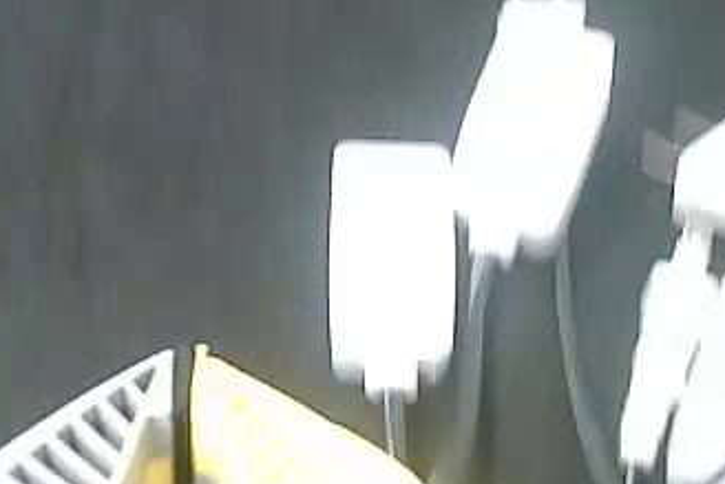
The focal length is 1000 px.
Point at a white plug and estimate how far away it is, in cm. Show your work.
Pixel: (531, 127)
Opposite edges: (470, 104), (593, 147)
Size in the image = √((593 − 470)² + (147 − 104)²) = 130 px
True size ≈ 3.3 cm
Distance from the camera = focal length × true size / size in the image = 1000 × 3.3 / 130 = 25.4 cm
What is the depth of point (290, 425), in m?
0.109
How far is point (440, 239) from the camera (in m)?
0.244
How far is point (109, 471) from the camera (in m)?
0.107
